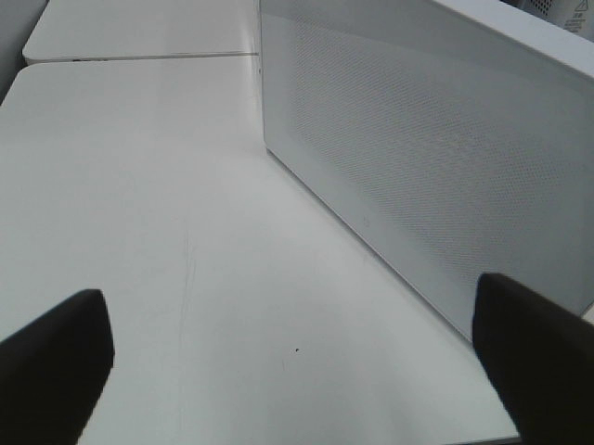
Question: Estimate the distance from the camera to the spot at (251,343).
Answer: Depth: 37.0 cm.

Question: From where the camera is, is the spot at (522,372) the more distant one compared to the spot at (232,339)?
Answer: No

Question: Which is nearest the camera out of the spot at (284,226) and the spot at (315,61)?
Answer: The spot at (315,61) is the nearer one.

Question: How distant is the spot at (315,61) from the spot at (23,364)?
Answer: Roughly 33.3 cm.

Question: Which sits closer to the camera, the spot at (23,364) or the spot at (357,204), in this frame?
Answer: The spot at (23,364) is the nearer one.

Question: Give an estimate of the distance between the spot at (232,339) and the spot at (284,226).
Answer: It comes to 12.7 cm.

